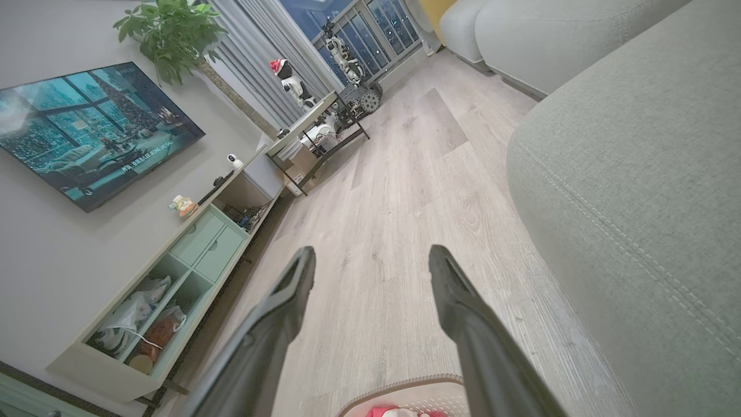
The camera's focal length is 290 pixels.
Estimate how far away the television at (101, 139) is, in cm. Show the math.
Actual size ≈ 80.7 cm
Opposite edges: (59, 76), (131, 183)
Apparent size = sqrt((131 - 59)^2 + (183 - 76)^2) = 129 px
Distance from the camera = focal length * actual size / apparent size = 290 * 80.7 / 129 = 181.4 cm
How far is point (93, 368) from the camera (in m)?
1.18
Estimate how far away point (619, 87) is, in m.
0.33
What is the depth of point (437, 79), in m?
2.34
